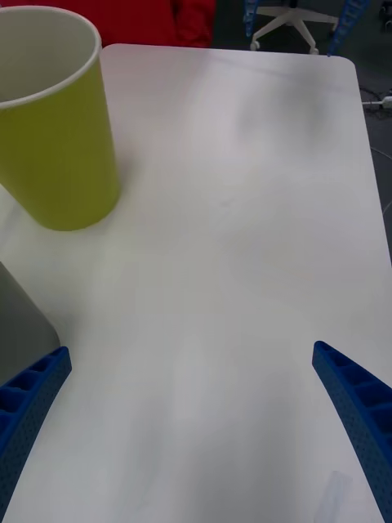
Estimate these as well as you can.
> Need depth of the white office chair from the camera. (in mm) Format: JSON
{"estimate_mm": 2147}
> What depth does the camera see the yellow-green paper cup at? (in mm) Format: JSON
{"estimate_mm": 376}
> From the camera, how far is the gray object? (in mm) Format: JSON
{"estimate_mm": 310}
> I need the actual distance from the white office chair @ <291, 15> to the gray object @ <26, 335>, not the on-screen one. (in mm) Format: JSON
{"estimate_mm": 2661}
